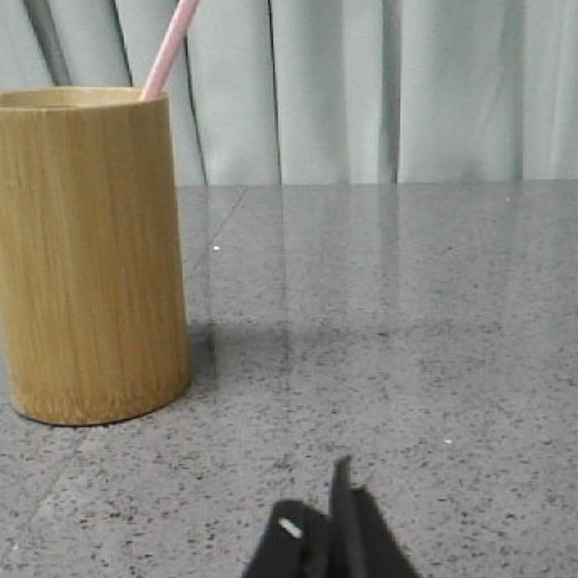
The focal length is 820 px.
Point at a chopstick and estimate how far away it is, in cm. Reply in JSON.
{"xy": [181, 24], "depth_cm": 33.0}
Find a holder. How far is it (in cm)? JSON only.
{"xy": [84, 253], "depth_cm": 32.1}
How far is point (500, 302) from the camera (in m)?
0.470
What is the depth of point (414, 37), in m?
0.705
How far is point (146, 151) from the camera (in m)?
0.325
